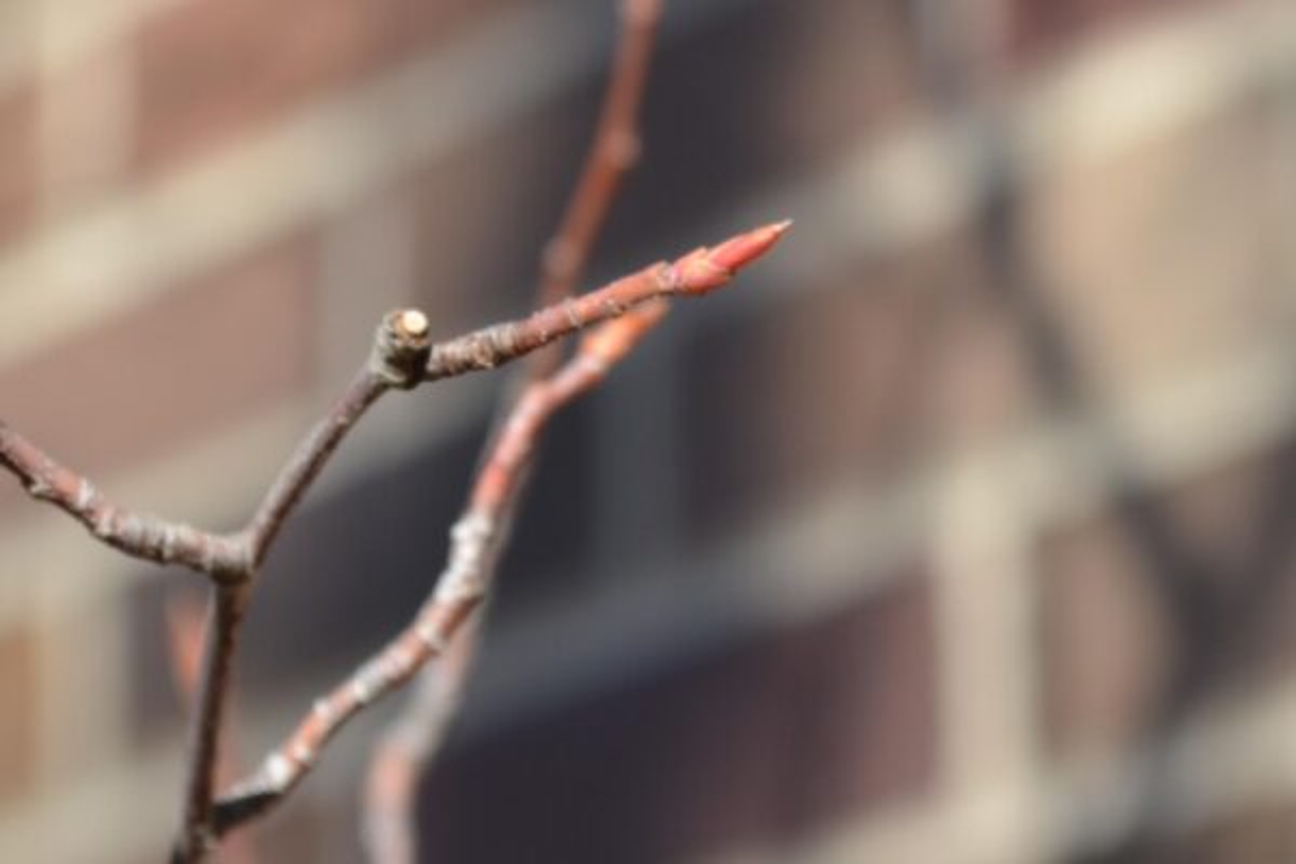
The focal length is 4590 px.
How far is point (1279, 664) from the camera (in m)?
0.685
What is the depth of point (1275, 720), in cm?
68.5
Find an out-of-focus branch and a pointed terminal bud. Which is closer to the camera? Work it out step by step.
Out-of-focus branch: at (452, 582), depth ≈ 46.8 cm
Pointed terminal bud: at (726, 258), depth ≈ 38.8 cm
Depths: 38.8 < 46.8
Closer to the camera: pointed terminal bud
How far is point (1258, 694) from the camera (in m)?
0.688
